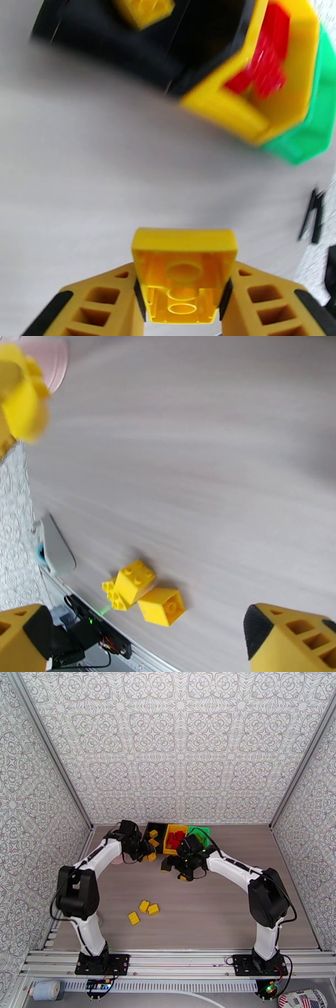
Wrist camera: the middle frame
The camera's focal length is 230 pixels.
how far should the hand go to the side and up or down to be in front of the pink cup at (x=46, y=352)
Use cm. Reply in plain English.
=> 14.6 centimeters left and 16.4 centimeters up, then it's aligned.
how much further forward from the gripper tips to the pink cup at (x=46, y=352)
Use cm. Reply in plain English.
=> 24.8 centimeters in the pointing direction.
